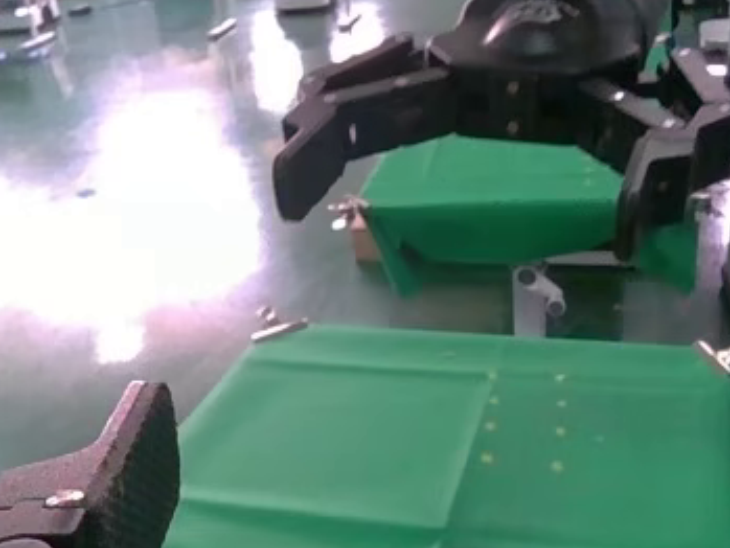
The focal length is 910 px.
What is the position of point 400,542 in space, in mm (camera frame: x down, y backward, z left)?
(239, -788, -32)

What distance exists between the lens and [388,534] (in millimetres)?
796

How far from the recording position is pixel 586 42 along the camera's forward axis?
316 mm

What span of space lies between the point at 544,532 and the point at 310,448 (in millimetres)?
254

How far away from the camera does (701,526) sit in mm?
776

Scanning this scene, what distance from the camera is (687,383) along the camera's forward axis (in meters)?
0.971

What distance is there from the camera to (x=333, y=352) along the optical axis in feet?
3.532

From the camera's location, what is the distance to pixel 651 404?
3.103 ft

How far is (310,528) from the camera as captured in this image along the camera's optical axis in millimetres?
808

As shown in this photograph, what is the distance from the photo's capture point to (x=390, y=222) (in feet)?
5.480

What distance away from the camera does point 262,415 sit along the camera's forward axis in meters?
0.966

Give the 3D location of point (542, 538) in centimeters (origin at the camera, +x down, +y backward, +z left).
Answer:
(23.4, -78.1, -15.7)

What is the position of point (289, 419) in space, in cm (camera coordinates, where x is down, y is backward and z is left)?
(15.5, -95.9, 7.9)
